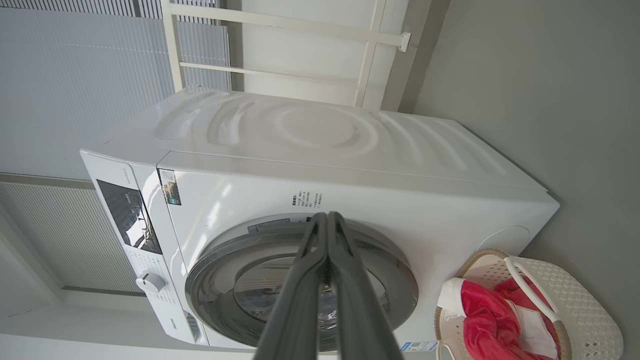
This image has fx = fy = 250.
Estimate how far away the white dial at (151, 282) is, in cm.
54.0
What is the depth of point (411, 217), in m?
0.431
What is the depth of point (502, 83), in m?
0.607
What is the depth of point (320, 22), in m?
1.057
